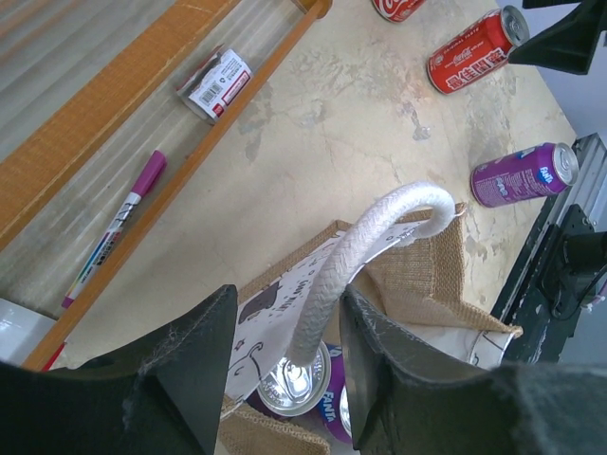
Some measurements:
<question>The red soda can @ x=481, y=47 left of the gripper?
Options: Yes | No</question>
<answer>No</answer>
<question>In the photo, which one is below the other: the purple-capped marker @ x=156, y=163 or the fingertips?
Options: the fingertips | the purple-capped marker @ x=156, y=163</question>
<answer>the fingertips</answer>
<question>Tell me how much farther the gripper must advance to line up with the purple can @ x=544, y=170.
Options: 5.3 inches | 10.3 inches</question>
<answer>10.3 inches</answer>
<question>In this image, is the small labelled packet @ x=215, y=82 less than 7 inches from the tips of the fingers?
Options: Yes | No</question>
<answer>No</answer>
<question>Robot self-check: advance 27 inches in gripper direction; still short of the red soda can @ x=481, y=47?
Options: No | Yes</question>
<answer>No</answer>
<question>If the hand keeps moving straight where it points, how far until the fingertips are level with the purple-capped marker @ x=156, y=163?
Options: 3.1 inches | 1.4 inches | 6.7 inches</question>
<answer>6.7 inches</answer>
